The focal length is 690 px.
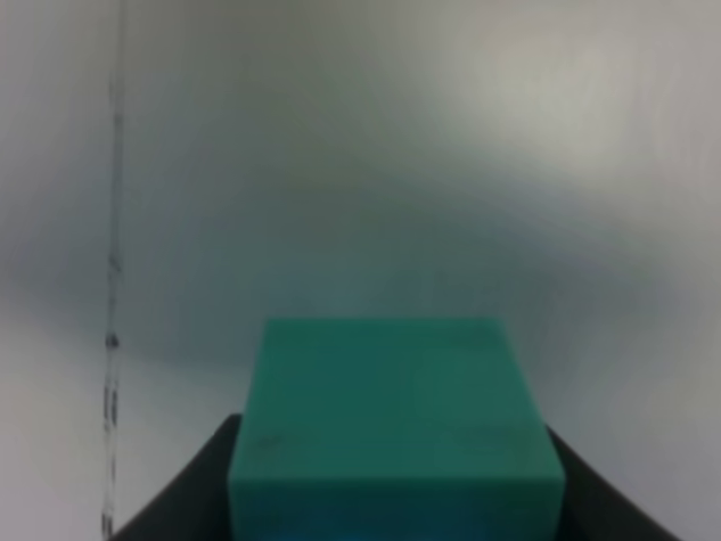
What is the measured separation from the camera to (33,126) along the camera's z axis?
0.17 m

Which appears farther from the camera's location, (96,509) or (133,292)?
(96,509)

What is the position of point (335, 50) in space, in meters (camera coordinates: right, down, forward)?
(-0.006, -0.050, 0.157)

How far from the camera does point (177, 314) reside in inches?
7.33

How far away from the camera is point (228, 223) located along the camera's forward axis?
17.5 centimetres

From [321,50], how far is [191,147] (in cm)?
3.9

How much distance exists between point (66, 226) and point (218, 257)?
0.127 feet

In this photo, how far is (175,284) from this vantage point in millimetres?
183

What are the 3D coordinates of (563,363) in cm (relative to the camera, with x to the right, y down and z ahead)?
(5.4, 2.5, 18.7)

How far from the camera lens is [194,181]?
171 mm

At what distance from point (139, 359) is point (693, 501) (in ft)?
0.53

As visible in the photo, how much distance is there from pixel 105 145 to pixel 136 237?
0.02 meters

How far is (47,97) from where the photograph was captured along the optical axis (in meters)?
0.16

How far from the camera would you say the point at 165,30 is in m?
0.16

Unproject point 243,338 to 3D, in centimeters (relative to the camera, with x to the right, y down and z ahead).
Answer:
(-3.2, 1.9, 19.0)

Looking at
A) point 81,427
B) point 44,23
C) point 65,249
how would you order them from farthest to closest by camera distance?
1. point 81,427
2. point 65,249
3. point 44,23

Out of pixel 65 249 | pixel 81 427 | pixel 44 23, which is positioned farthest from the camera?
pixel 81 427

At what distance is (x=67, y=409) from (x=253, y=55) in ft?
0.38

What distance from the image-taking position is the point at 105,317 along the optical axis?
18.8 centimetres

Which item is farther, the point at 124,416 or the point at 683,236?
the point at 124,416

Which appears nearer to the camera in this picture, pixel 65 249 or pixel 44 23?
pixel 44 23

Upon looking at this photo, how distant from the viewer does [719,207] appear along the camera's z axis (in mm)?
167
